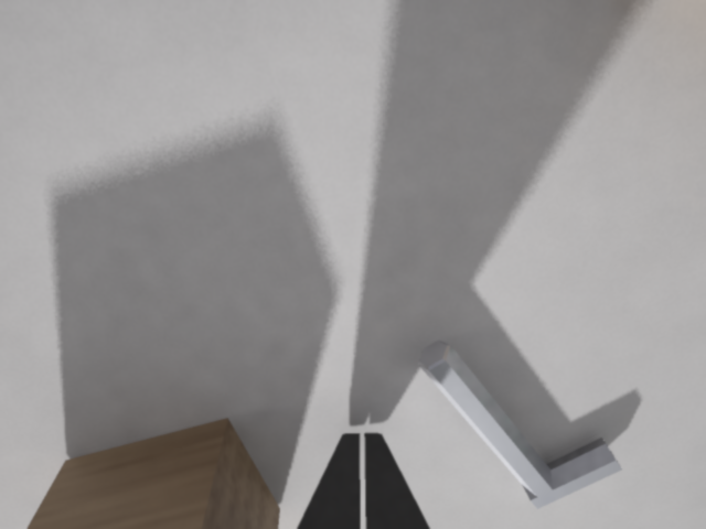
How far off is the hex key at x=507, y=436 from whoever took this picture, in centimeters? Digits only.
12.4
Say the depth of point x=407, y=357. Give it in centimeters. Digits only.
12.1
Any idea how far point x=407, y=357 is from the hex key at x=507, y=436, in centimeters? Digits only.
3.2
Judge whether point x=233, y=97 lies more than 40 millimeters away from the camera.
Yep.
